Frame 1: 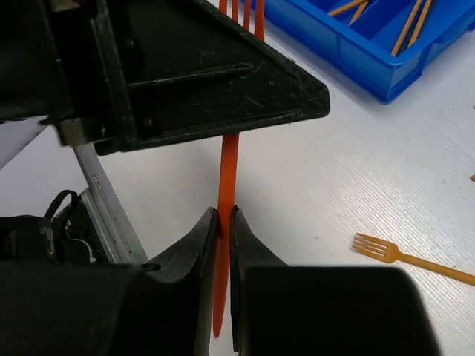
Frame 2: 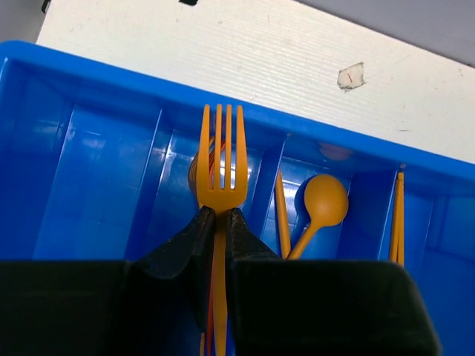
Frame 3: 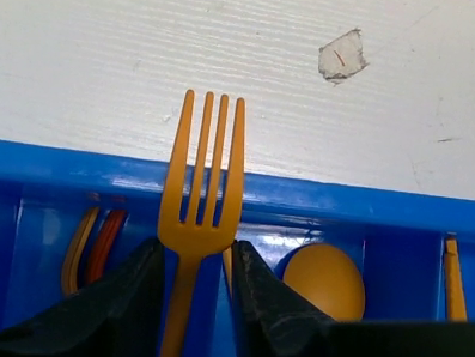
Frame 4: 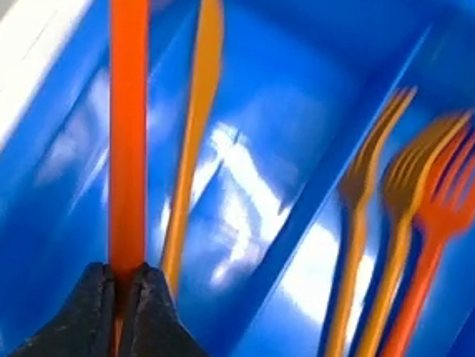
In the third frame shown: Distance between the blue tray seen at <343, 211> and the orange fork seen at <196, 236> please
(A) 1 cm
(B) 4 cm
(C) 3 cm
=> (B) 4 cm
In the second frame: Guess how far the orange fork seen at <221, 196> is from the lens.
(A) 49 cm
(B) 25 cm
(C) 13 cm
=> (C) 13 cm
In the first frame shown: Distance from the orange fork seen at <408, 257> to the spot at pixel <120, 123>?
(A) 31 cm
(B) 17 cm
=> (A) 31 cm
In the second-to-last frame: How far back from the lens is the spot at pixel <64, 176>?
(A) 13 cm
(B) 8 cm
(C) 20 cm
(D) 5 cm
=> (A) 13 cm
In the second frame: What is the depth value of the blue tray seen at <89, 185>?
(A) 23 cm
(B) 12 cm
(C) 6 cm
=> (A) 23 cm
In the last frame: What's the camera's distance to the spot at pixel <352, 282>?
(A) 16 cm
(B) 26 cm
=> (B) 26 cm
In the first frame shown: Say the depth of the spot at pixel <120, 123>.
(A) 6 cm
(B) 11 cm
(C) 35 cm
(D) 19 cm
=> (B) 11 cm
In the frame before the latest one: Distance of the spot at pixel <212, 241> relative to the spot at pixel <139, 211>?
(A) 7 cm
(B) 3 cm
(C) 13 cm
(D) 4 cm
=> (A) 7 cm
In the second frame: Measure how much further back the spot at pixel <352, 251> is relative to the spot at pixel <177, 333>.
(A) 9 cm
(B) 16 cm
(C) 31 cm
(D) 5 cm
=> (B) 16 cm
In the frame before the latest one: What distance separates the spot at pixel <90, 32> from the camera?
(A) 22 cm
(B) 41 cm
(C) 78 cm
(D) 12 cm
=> (A) 22 cm
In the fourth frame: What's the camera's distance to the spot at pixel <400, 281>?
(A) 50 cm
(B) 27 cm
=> (B) 27 cm
